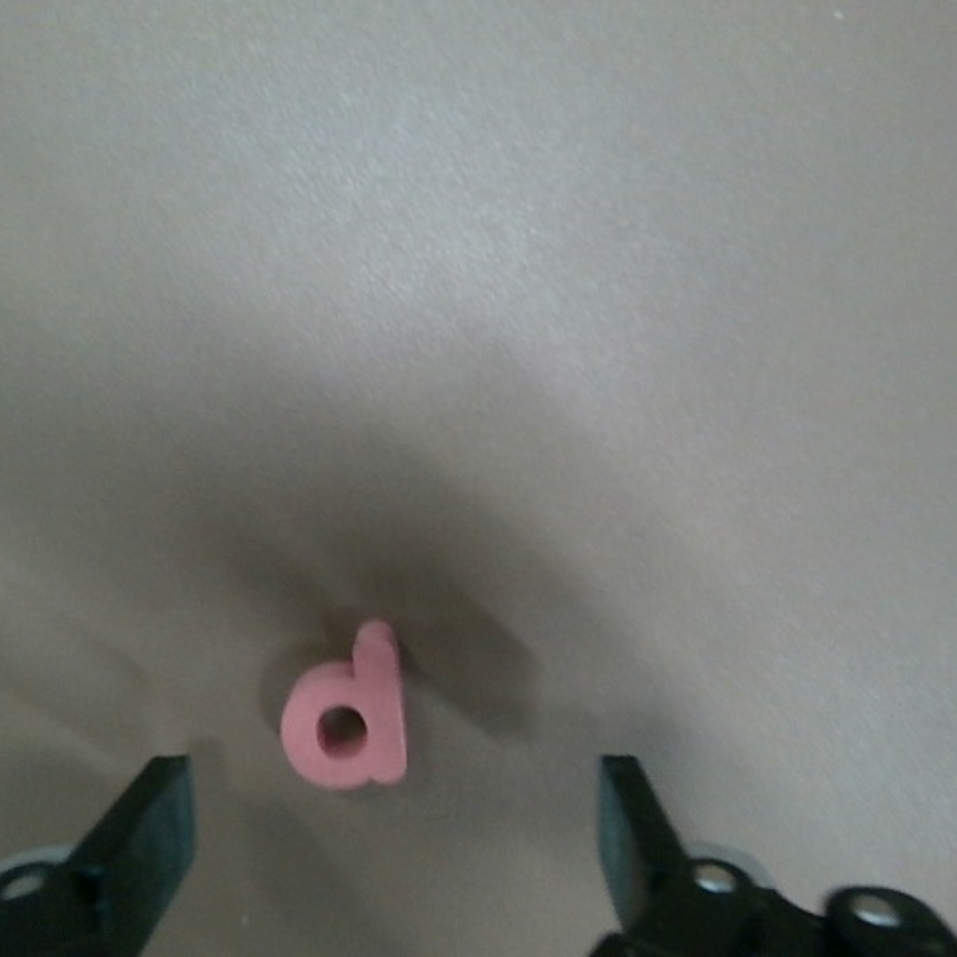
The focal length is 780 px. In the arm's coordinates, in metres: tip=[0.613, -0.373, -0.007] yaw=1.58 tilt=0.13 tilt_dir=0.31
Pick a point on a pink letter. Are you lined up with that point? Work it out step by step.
Pink letter: at (355, 696)
Spot straight below the gripper: (396, 779)
Error right in the image ≈ -0.008 m
Error up in the image ≈ 0.021 m
Image right, in the arm's axes = (cos(yaw), sin(yaw)) = (cos(1.58), sin(1.58)) = (-0.009, 1.000)
Image up, in the arm's axes = (-sin(yaw), cos(yaw)) = (-1.000, -0.009)
Move = error right * image right + error up * image up = -0.008 * (-0.009, 1.000) + 0.021 * (-1.000, -0.009) = (-0.021, -0.008) m
Target = tip + move = (0.613, -0.373) + (-0.021, -0.008) = (0.592, -0.381) m
Distance to move = sqrt((-0.021)^2 + (-0.008)^2) = 0.022 m
Lined up (within 0.02 m)? 0.022 >= 0.02, so no
